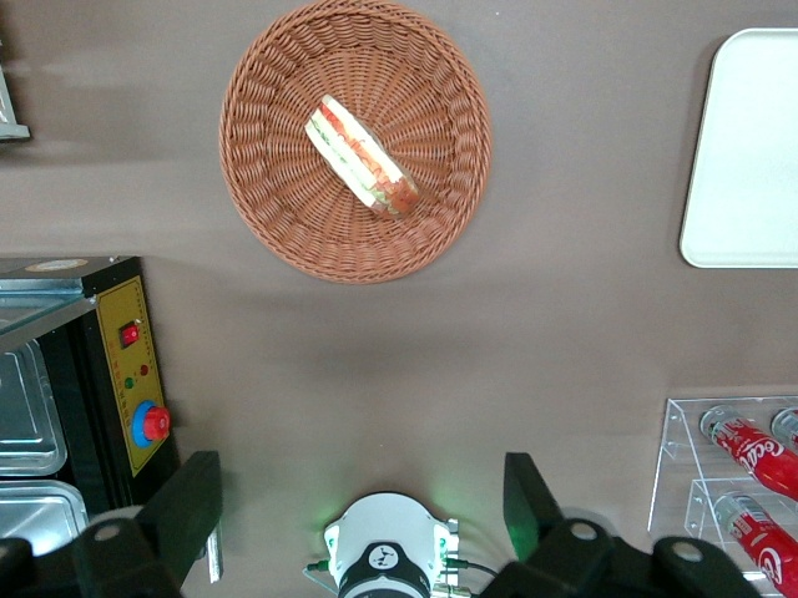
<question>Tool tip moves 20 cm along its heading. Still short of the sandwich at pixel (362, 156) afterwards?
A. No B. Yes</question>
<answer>B</answer>
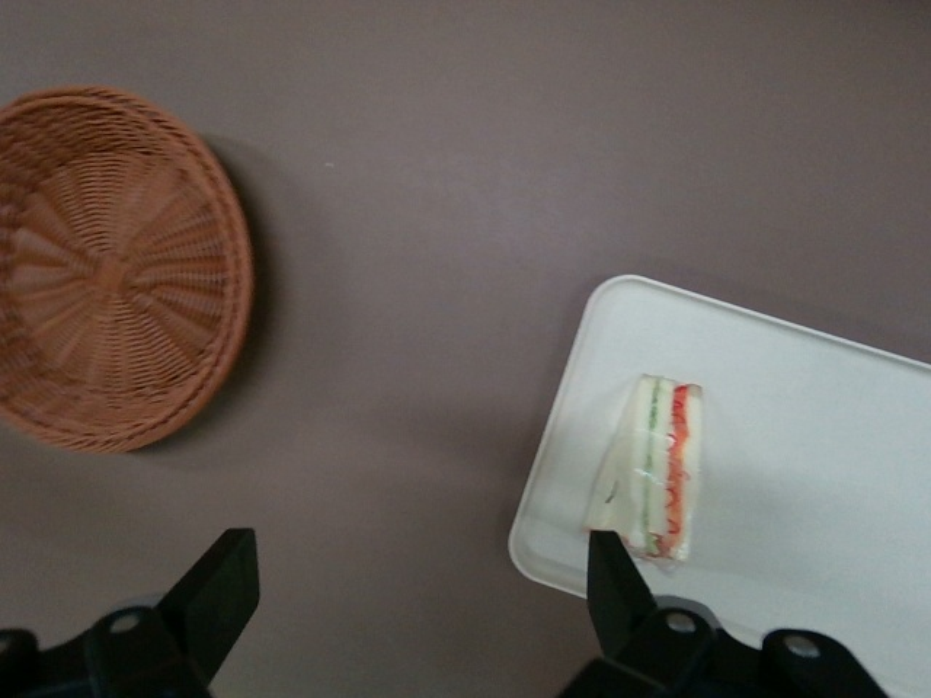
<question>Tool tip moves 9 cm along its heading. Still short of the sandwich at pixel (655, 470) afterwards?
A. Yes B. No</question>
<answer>A</answer>
